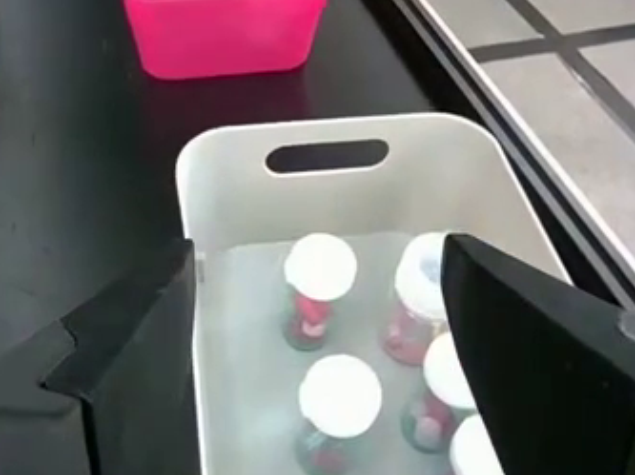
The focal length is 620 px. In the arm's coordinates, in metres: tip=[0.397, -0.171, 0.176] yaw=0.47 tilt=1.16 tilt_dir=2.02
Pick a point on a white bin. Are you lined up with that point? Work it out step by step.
White bin: at (237, 206)
Going straight down, the gripper lands: below the picture
Gap right in the picture ≈ -0.022 m
Gap up in the picture ≈ 0.133 m
Picture right, in the arm's axes = (cos(yaw), sin(yaw)) = (cos(0.47), sin(0.47)) = (0.892, 0.453)
Picture up, in the arm's axes = (-sin(yaw), cos(yaw)) = (-0.453, 0.892)
Move = gap right × picture right + gap up × picture up = -0.022 × (0.892, 0.453) + 0.133 × (-0.453, 0.892) = (-0.080, 0.109) m
Goal = tip + move = (0.397, -0.171) + (-0.080, 0.109) = (0.317, -0.062) m
Distance to move = √((-0.080)² + 0.109²) = 0.135 m
Lined up (within 0.02 m)? 0.135 ≥ 0.02, so no
